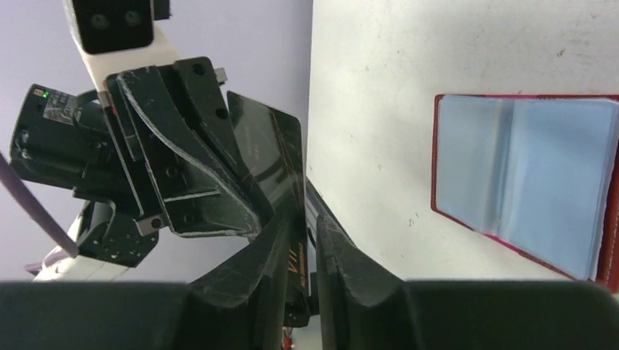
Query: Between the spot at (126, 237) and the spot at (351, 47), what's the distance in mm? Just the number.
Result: 350
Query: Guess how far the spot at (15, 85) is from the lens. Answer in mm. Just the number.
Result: 571
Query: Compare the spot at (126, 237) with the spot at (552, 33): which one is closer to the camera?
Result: spot at (552, 33)
